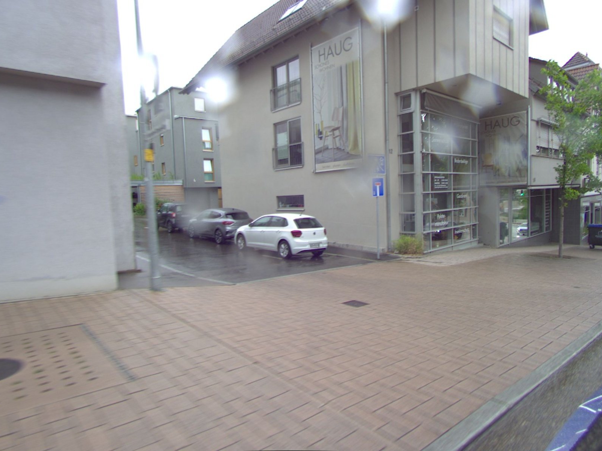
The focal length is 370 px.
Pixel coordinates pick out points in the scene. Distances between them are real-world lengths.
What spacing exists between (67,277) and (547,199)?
24.6 metres

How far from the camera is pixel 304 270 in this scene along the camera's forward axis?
995cm

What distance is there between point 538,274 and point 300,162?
10.1m

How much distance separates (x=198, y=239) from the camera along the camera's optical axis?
17909 millimetres

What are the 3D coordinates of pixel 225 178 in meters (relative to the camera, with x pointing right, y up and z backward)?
(-4.38, 2.63, -21.62)

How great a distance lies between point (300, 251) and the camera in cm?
1222

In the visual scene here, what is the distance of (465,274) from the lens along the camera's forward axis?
9899mm

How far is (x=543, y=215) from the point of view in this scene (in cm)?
2381

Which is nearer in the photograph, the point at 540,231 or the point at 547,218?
the point at 547,218

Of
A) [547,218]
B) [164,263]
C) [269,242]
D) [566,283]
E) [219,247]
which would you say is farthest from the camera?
[547,218]

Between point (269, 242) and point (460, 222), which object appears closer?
point (269, 242)

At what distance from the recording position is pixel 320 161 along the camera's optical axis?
1579 centimetres

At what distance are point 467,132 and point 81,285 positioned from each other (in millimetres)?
17565

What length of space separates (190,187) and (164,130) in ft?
101

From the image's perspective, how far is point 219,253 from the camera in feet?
43.6

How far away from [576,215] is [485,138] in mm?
10053

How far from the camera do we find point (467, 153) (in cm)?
1826

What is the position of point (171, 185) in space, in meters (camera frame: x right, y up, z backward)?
(-11.87, 3.52, -33.68)

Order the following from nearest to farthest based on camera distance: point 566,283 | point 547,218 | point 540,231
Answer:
1. point 566,283
2. point 547,218
3. point 540,231

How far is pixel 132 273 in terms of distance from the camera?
31.3ft

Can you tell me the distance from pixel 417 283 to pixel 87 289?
659 centimetres

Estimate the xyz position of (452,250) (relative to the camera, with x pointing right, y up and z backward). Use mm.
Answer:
(5984, -958, -14946)

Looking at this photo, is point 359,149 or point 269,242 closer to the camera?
point 269,242
